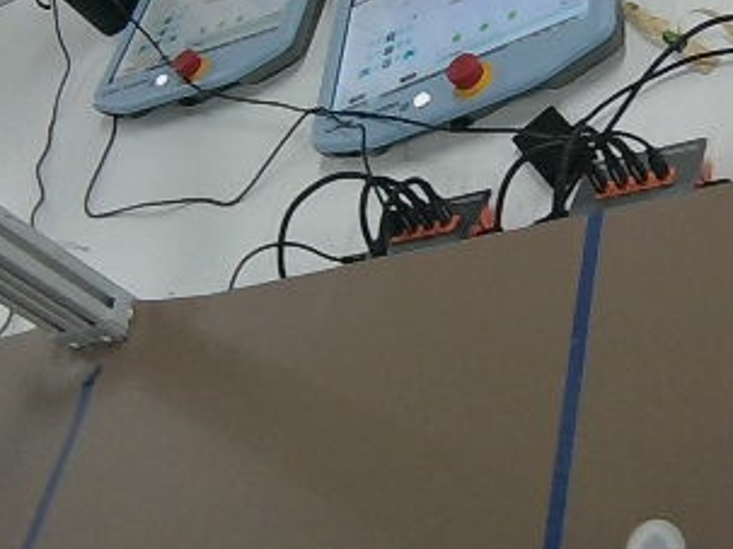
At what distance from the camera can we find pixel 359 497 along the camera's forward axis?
0.640m

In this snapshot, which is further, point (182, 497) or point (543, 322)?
point (182, 497)

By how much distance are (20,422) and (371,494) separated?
0.354m

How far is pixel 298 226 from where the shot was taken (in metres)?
0.981

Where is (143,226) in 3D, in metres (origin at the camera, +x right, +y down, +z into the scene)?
(-0.214, -0.049, 1.132)

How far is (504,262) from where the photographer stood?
26.05 inches

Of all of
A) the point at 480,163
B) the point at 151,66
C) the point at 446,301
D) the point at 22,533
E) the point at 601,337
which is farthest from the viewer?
the point at 151,66

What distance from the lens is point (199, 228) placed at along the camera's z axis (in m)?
1.071

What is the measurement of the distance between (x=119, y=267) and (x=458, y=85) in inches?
16.18

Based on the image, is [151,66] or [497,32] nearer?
[497,32]

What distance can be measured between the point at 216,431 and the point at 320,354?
0.084 metres

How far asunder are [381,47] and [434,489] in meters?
0.506

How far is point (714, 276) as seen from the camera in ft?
1.848

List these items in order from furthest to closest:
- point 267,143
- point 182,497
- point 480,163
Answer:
1. point 267,143
2. point 480,163
3. point 182,497

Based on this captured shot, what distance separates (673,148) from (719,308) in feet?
0.696

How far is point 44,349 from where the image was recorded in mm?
913

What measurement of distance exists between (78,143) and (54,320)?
51.6 cm

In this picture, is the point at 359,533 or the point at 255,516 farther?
the point at 255,516

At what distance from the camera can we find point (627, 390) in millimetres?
563

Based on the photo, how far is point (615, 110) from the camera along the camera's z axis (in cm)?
81.6

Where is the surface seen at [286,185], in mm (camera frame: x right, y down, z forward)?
(-71, -81, 1025)

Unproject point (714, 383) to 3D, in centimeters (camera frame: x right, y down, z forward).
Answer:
(16.8, 5.4, 53.4)

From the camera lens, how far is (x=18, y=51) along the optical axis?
1.567 meters
